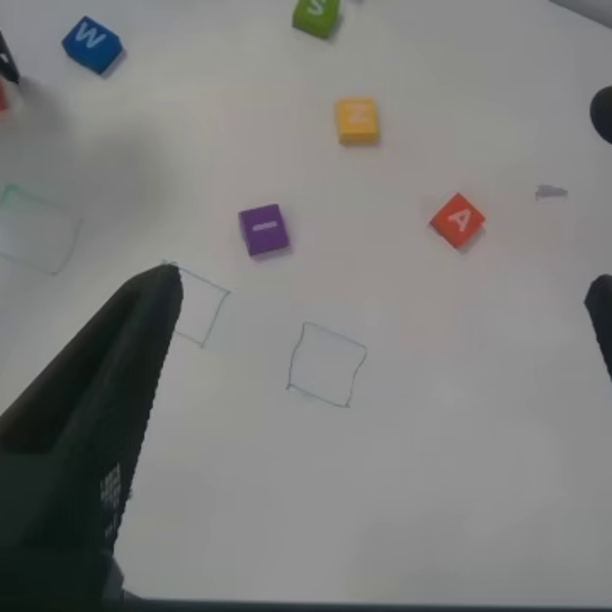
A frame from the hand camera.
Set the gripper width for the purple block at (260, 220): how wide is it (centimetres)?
3.0

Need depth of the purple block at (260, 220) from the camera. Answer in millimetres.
398

